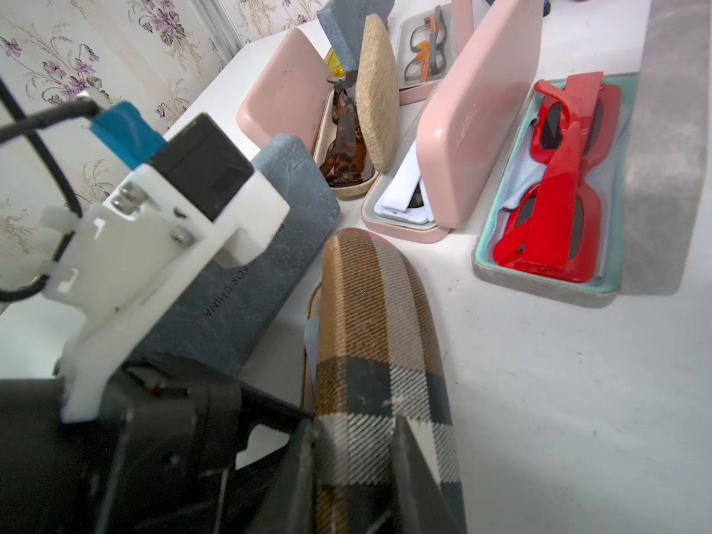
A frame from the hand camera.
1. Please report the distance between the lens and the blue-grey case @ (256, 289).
190 mm
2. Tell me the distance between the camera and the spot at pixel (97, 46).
484 mm
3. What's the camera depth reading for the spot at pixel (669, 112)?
96 mm
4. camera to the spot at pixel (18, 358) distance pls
299 mm
